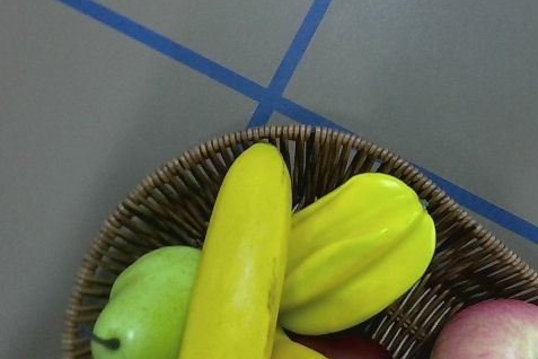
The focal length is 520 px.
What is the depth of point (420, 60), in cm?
33.4
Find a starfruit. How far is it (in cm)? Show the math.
Position in the image: (362, 243)
Opposite edges: (313, 202), (381, 310)
Size in pixels = √((381 − 313)² + (310 − 202)²) = 128 px
Real size ≈ 6.3 cm
Distance = focal length × real size / size in pixels = 520 × 6.3 / 128 = 25.6 cm
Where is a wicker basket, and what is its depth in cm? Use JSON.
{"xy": [472, 269], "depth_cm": 29.7}
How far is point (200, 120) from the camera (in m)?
0.322
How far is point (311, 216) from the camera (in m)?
0.262
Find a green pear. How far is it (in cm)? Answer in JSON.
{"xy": [137, 335], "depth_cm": 21.8}
